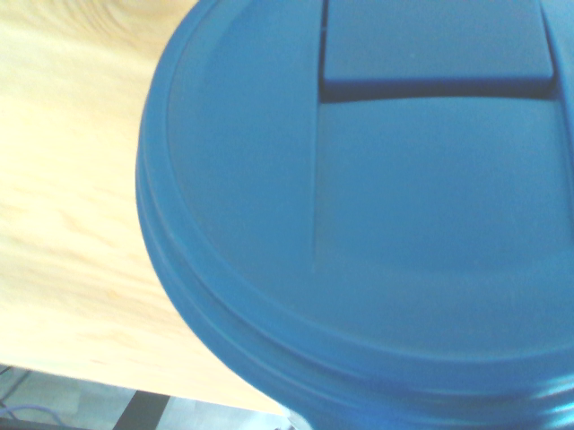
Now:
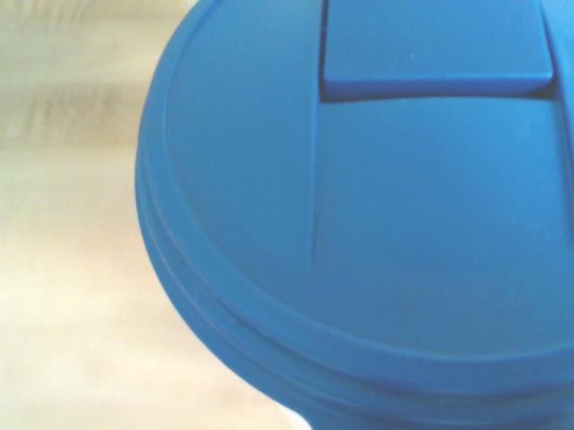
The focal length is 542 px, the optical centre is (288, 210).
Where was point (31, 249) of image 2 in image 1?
[26, 122]
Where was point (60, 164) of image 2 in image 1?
[57, 49]
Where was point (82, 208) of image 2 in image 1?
[72, 95]
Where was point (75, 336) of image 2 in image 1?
[56, 202]
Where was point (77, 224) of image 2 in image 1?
[67, 109]
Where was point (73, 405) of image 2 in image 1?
[49, 254]
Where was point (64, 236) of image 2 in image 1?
[54, 117]
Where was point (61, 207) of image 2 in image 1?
[54, 90]
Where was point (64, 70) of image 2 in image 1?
out of view
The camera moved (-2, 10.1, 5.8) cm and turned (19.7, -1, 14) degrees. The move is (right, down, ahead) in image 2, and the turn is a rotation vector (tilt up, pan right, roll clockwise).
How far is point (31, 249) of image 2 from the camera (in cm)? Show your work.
In image 1: (26, 122)
Lens distortion: small
Without the rotation = (26, 122) rotated by (-19.7, 1, -14) degrees = (41, 375)
Shift in y = 375 - 249 = 126 px
Pixels from centre = 375 - 210 = 165 px
Depth = (focal length · move down - pixels from centre · move ahead) / shift = (542 · 10.1 - 165 · 5.8) / 126 = (5474.2 - 957) / 126 = 4517.2 / 126 = 35.9 cm
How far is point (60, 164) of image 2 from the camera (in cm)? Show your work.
In image 1: (57, 49)
Lens distortion: small
Without the rotation = (57, 49) rotated by (-19.7, 1, -14) degrees = (65, 296)
Shift in y = 296 - 164 = 132 px
Pixels from centre = 296 - 210 = 86 px
Depth = (focal length · move down - pixels from centre · move ahead) / shift = (542 · 10.1 - 86 · 5.8) / 132 = (5474.2 - 498.8) / 132 = 4975.4 / 132 = 37.7 cm
